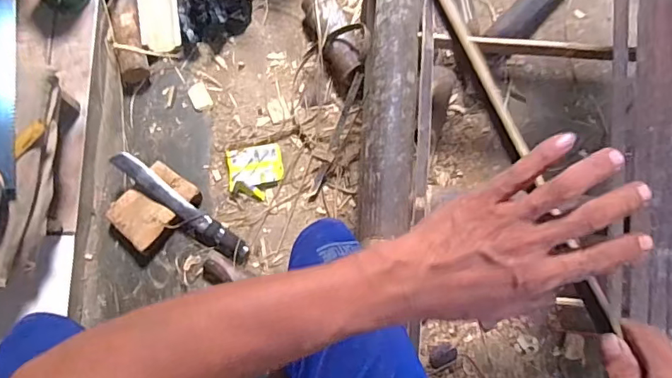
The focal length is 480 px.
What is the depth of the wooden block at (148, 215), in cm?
98.1
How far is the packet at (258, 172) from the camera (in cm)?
101.5
